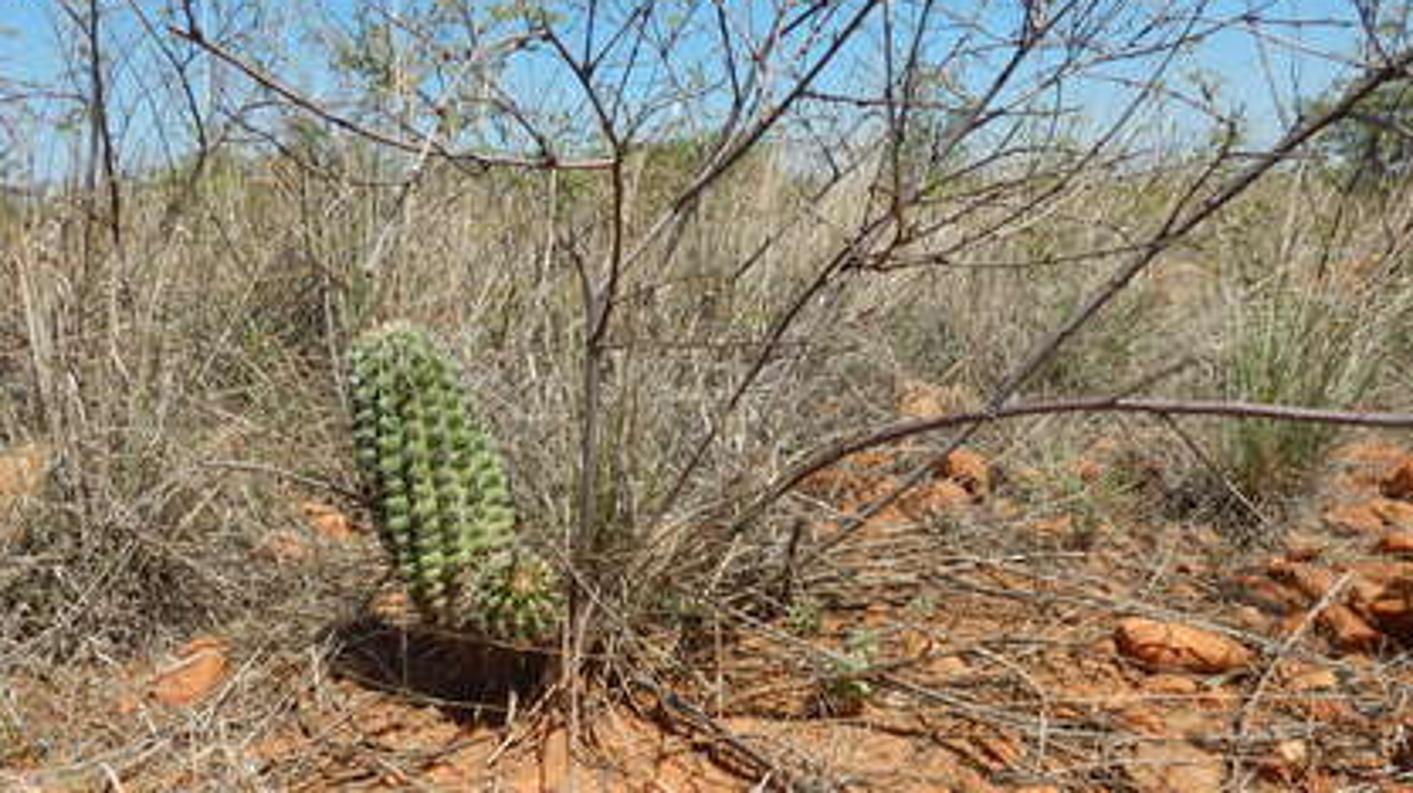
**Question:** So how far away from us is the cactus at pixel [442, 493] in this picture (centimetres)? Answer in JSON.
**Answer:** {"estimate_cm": 79.8}

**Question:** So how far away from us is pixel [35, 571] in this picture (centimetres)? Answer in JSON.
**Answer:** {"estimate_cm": 95.3}

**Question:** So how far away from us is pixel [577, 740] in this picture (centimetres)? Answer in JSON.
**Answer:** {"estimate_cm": 80.8}

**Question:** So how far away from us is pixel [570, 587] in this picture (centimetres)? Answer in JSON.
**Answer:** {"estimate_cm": 83.4}

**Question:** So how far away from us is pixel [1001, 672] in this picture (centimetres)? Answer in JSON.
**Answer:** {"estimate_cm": 89.2}

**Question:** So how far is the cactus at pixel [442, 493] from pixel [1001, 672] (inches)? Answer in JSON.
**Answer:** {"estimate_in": 16.6}

